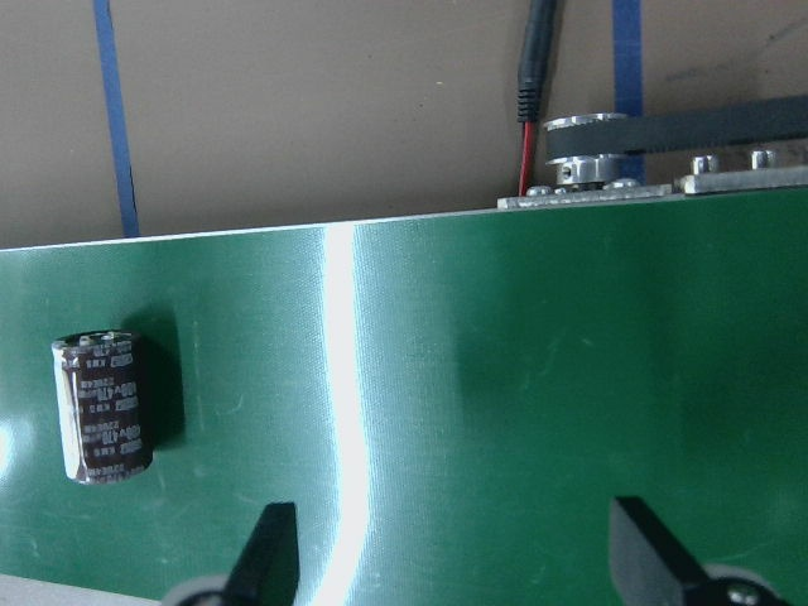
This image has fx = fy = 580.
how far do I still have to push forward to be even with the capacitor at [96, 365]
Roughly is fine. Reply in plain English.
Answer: The approach depth from the fingertips to the capacitor at [96, 365] is about 5 centimeters.
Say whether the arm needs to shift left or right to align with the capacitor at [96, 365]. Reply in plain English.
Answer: To bring the tool in line with the capacitor at [96, 365], nudge it left.
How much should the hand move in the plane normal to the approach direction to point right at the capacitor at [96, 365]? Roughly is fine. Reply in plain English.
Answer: The in-plane displacement from the gripper axis to the capacitor at [96, 365] amounts to 12 centimeters to the left and 3 centimeters up.
